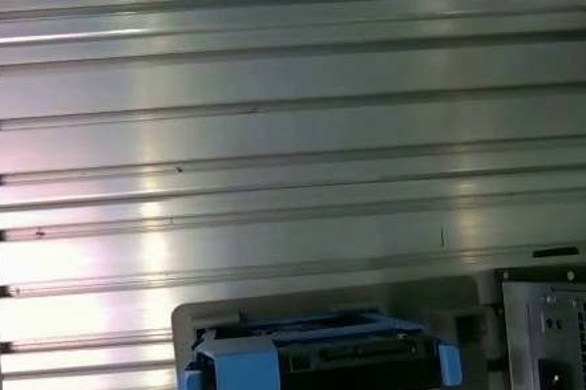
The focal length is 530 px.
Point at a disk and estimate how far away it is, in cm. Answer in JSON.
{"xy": [335, 372], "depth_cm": 22.0}
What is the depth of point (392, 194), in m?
0.381
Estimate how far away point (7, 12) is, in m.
0.382
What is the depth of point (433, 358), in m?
0.220
